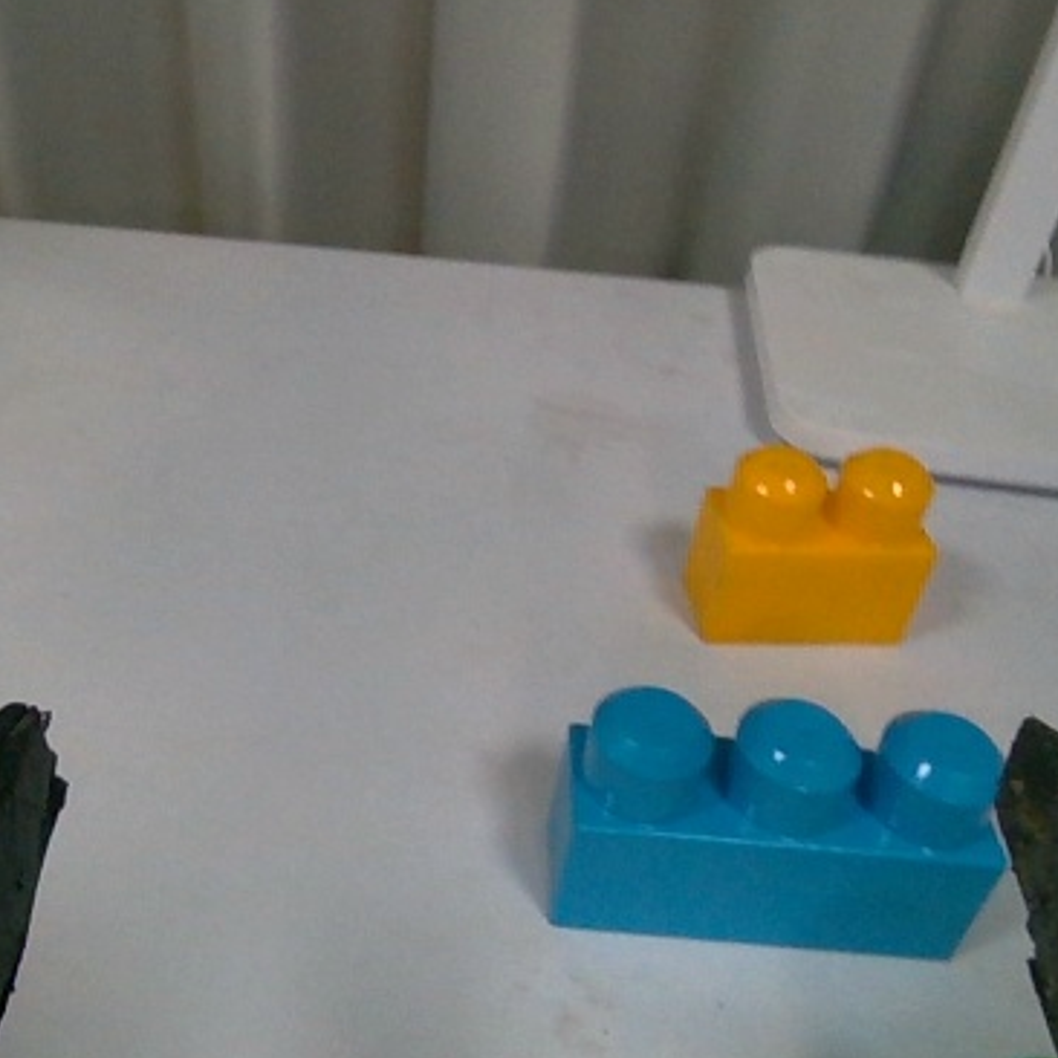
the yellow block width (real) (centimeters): 7
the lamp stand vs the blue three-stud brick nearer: blue three-stud brick
